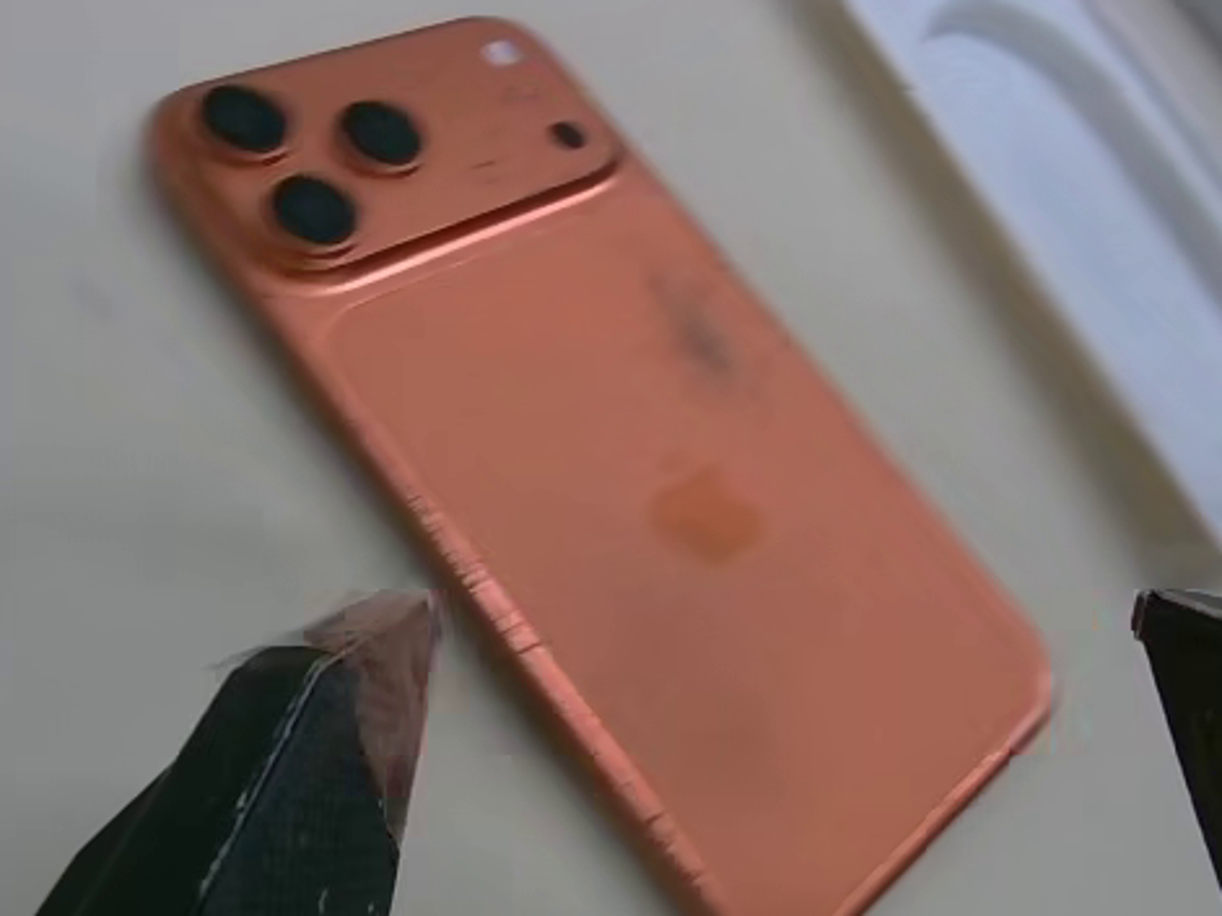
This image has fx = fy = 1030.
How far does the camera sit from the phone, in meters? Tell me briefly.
It's 0.173 metres away.
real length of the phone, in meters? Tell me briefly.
Approximately 0.163 metres.
